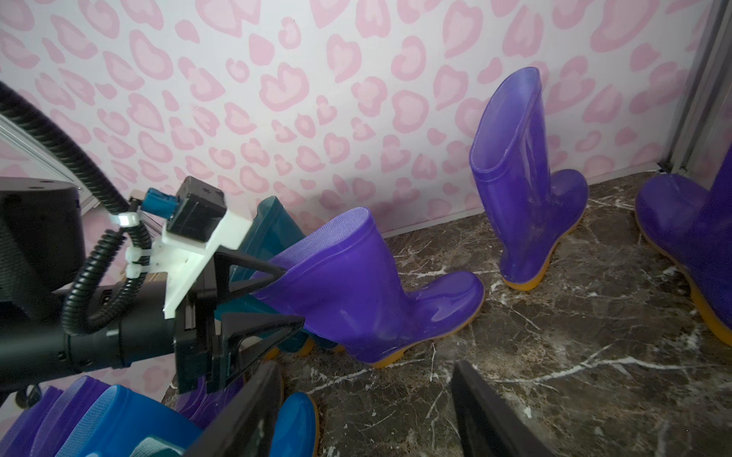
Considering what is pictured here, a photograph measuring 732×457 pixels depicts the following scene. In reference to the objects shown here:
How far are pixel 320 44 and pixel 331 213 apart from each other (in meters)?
0.346

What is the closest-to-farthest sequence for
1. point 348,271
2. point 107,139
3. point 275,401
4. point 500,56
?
1. point 275,401
2. point 348,271
3. point 500,56
4. point 107,139

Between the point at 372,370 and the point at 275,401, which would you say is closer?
the point at 275,401

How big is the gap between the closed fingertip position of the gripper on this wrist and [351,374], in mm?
419

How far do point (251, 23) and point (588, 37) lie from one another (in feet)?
1.647

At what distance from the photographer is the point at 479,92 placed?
431mm

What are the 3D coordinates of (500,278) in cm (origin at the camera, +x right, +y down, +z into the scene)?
(24.3, 8.0, 45.2)

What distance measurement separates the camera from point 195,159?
0.592 meters

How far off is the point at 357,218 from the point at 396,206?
0.345m

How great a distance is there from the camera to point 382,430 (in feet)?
1.282

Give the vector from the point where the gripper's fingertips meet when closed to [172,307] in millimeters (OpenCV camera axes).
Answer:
(-142, 3, 95)

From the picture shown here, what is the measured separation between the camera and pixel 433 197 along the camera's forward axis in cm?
59.0

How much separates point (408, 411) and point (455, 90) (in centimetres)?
49.0

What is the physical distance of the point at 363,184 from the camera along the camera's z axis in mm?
588

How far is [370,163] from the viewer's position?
549mm

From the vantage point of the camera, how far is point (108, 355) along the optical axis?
0.179 meters

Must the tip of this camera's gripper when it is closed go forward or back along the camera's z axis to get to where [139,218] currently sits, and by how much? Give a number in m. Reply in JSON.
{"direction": "forward", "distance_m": 0.067}

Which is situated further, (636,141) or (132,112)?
(132,112)

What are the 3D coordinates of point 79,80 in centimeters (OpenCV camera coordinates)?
(-55.2, -27.0, 49.6)

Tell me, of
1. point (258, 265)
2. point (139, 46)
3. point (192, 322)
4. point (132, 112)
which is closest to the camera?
point (192, 322)

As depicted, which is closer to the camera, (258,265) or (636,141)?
(258,265)

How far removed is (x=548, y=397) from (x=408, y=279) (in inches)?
10.70

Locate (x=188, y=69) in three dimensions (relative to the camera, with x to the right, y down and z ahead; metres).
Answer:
(-0.315, -0.271, 0.462)

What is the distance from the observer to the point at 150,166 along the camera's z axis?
619 millimetres

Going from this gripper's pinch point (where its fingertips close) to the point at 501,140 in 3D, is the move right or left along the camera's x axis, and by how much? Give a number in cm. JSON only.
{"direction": "right", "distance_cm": 13.8}

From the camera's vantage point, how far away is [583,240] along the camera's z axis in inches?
16.91

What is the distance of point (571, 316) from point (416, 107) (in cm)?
39.3
